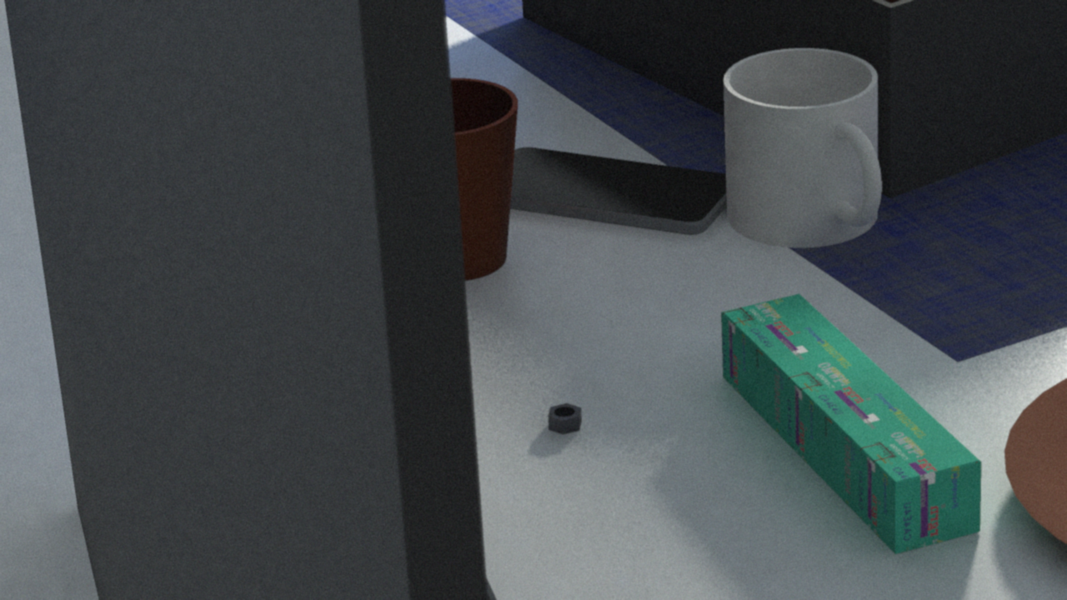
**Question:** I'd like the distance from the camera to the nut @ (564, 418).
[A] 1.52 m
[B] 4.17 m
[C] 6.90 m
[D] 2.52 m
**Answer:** [A] 1.52 m

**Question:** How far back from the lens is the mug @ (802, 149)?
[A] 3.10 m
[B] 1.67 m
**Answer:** [B] 1.67 m

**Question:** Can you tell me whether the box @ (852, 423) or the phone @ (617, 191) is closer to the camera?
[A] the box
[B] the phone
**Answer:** [A] the box

